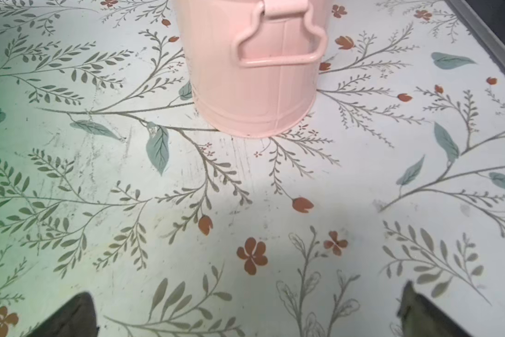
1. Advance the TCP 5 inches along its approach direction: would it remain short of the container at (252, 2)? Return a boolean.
false
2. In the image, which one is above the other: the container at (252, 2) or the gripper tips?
the container at (252, 2)
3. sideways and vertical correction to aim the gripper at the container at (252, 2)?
0.0 inches left, 2.9 inches up
